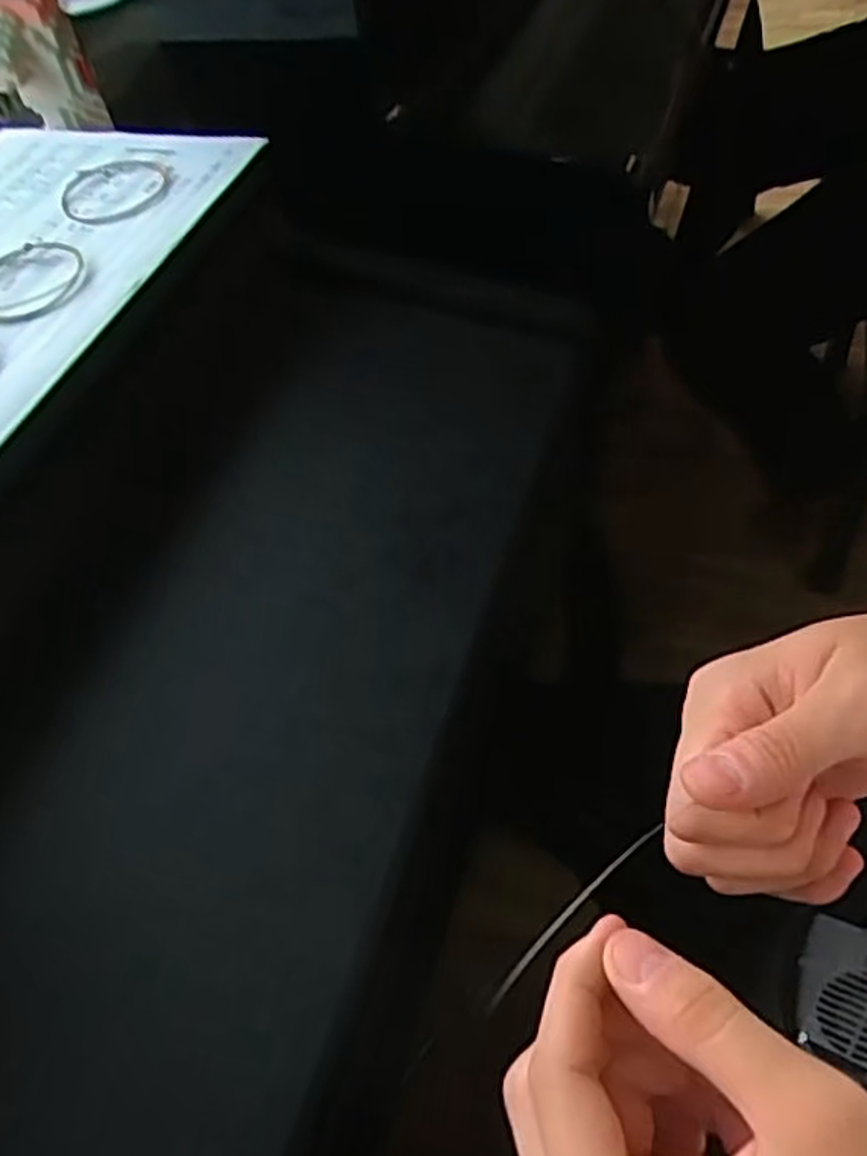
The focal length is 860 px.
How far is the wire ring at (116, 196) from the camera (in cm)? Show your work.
Edge pixels: (60, 206), (172, 175)
Actual size ≈ 6.9 cm
Size in the image = √((172 − 60)² + (206 − 175)²) = 116 px
Distance from the camera = focal length × actual size / size in the image = 860 × 6.9 / 116 = 51.2 cm
